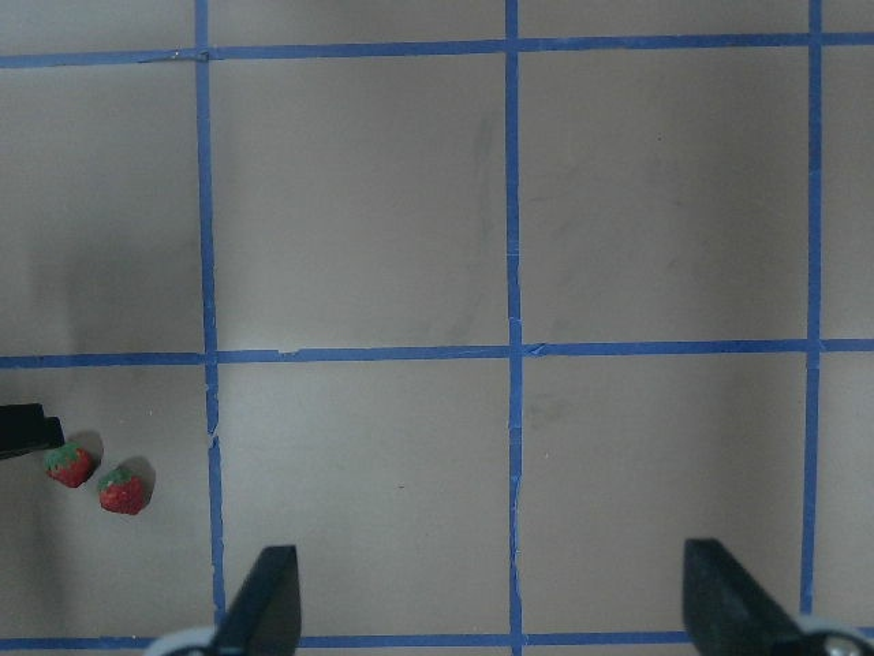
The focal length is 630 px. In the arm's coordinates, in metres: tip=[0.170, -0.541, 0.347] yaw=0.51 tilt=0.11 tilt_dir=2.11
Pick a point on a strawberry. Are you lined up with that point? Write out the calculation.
Strawberry: at (68, 463)
Going straight down, the gripper lands at: (461, 404)
Error right in the image: about -0.301 m
Error up in the image: about -0.039 m
Image right, in the arm's axes = (cos(yaw), sin(yaw)) = (cos(0.51), sin(0.51)) = (0.873, 0.488)
Image up, in the arm's axes = (-sin(yaw), cos(yaw)) = (-0.488, 0.873)
Move = error right * image right + error up * image up = -0.301 * (0.873, 0.488) + (-0.039) * (-0.488, 0.873) = (-0.244, -0.181) m
Target = tip + move = (0.170, -0.541) + (-0.244, -0.181) = (-0.074, -0.722) m
Distance to move = sqrt((-0.244)^2 + (-0.181)^2) = 0.304 m
Lined up (within 0.02 m)? 0.304 >= 0.02, so no
